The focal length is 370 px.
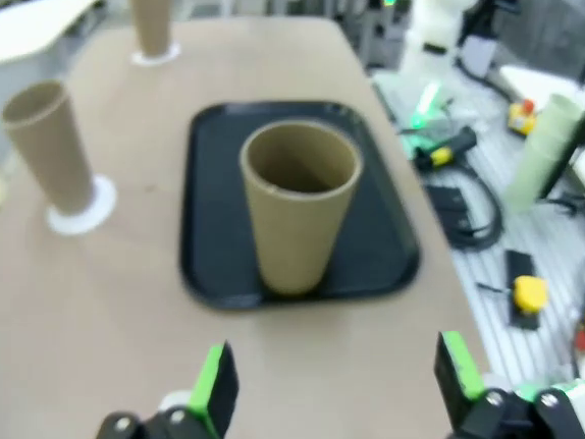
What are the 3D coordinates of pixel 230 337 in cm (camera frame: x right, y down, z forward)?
(-5.9, 11.2, 33.7)

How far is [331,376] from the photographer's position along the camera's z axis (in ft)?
1.047

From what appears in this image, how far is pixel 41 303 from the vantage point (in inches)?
13.24

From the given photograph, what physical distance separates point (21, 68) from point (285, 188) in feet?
3.295

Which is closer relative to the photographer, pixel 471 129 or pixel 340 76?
pixel 340 76

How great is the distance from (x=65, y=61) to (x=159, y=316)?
1103 millimetres

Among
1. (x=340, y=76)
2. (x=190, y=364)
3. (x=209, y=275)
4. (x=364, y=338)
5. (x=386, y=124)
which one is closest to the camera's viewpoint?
(x=190, y=364)

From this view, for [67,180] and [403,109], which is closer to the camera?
[67,180]

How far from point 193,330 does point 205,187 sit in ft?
0.605

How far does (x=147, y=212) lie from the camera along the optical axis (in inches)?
16.70

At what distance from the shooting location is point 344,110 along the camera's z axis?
1.851ft

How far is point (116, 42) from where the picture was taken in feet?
2.381

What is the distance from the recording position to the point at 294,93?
0.601 metres

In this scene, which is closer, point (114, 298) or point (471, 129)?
point (114, 298)

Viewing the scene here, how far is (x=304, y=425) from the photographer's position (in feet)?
0.949

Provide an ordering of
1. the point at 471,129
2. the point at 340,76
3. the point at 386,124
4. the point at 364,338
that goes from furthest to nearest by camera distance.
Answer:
the point at 471,129 → the point at 340,76 → the point at 386,124 → the point at 364,338

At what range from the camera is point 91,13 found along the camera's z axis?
2.839m

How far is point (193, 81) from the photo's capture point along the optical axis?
0.609 meters

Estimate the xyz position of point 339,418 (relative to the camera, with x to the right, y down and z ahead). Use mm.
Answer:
(41, 175, 294)

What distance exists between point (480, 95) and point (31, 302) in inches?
45.58

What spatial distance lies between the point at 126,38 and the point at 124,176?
489 millimetres

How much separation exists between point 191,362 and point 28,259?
246 mm

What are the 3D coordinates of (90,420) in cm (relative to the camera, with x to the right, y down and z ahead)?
(-18.7, 18.3, 27.0)
